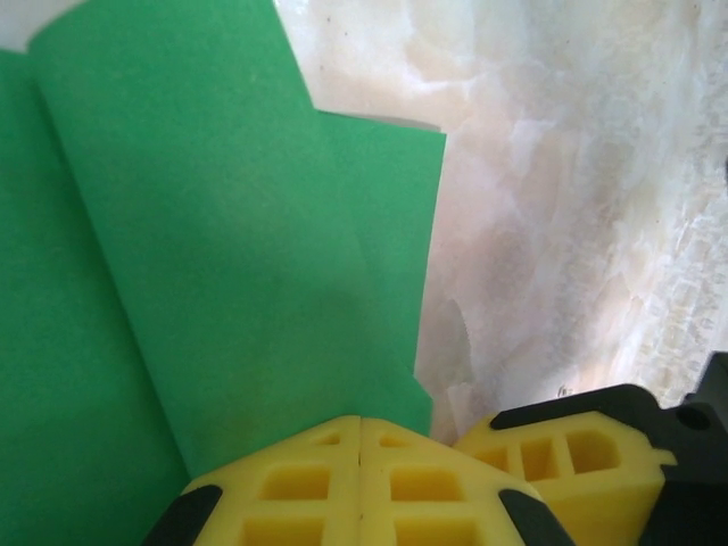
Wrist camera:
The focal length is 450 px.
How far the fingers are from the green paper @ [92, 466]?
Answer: 5.0 centimeters.
